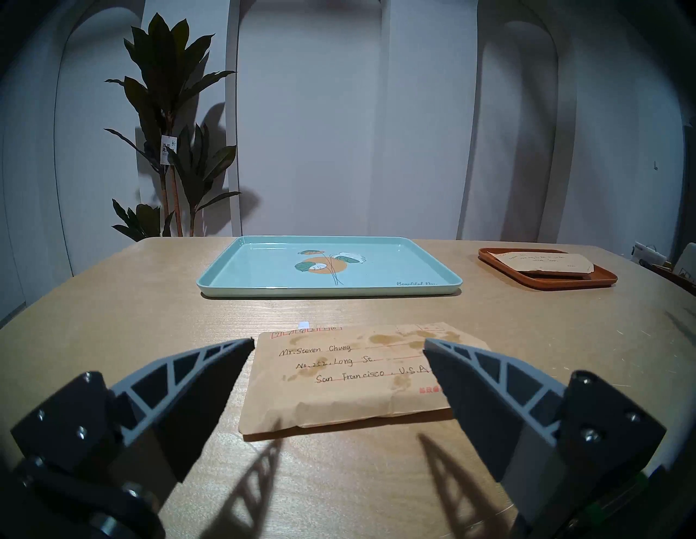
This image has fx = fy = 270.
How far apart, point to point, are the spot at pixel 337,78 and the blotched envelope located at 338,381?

My estimate is 163.8 centimetres.

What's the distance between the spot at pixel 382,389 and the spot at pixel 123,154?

Roughly 185.3 centimetres in a straight line.

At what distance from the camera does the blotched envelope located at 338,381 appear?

Estimated at 16.6 centimetres.

